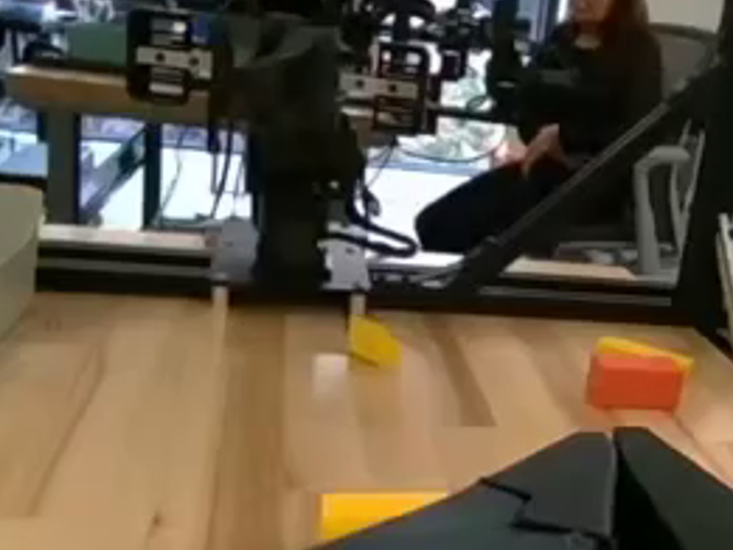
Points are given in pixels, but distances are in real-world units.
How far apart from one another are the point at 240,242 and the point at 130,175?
2329mm

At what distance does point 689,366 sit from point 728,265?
15.9cm

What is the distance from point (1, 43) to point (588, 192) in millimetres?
3368

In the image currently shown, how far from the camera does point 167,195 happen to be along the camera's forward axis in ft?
10.701

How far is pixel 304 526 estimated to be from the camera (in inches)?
17.79

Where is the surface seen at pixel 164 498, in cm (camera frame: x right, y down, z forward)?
(-9.7, 11.1, 46.8)

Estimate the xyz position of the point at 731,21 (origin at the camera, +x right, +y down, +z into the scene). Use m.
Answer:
(0.309, -0.216, 0.737)

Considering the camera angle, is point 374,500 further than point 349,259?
No

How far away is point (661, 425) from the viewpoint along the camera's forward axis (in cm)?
59.6

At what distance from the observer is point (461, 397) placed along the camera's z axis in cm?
61.3

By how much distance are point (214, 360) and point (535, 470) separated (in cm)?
56.2

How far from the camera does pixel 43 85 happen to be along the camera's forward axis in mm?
1898

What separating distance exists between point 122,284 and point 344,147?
20.4 cm

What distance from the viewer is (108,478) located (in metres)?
0.483

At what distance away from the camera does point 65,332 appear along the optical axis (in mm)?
667

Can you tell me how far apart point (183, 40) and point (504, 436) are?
1.056ft

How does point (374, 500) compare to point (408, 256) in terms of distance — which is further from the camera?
point (408, 256)

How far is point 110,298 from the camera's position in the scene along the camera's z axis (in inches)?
29.05

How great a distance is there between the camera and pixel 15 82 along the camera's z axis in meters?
1.891

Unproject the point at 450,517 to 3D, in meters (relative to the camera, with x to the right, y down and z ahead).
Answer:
(0.007, 0.020, 0.076)
